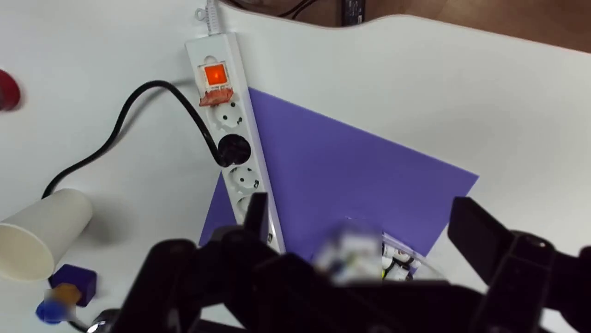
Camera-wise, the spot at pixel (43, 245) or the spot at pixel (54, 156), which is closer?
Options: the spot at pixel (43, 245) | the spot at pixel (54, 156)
the spot at pixel (43, 245)
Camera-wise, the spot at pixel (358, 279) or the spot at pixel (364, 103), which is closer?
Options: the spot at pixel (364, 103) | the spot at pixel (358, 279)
the spot at pixel (364, 103)
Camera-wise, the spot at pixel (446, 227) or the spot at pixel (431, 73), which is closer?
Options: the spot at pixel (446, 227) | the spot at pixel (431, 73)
the spot at pixel (431, 73)
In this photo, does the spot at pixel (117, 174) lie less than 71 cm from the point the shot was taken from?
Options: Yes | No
Yes
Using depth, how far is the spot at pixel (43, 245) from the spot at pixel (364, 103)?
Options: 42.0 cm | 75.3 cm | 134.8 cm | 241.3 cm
42.0 cm
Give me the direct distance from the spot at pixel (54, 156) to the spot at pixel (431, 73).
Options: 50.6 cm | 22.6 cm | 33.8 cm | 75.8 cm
50.6 cm
